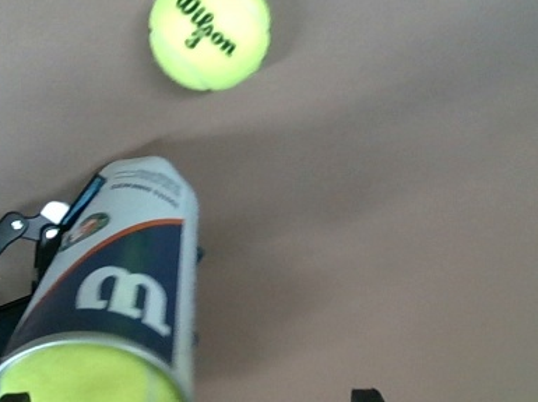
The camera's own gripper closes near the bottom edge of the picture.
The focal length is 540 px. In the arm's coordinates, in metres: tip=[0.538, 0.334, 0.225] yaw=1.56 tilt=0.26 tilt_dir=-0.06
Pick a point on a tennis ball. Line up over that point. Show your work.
Tennis ball: pixel (211, 20)
Spot straight below the gripper: (212, 170)
Gap right in the picture ≈ 0.004 m
Gap up in the picture ≈ 0.102 m
Picture right, in the arm's axes = (cos(yaw), sin(yaw)) = (cos(1.56), sin(1.56)) = (0.011, 1.000)
Picture up, in the arm's axes = (-sin(yaw), cos(yaw)) = (-1.000, 0.011)
Move = gap right * picture right + gap up * picture up = 0.004 * (0.011, 1.000) + 0.102 * (-1.000, 0.011) = (-0.102, 0.005) m
Target = tip + move = (0.538, 0.334) + (-0.102, 0.005) = (0.436, 0.339) m
Length of the move = sqrt((-0.102)^2 + 0.005^2) = 0.102 m
Already lined up (within 0.02 m)? 0.102 >= 0.02, so no
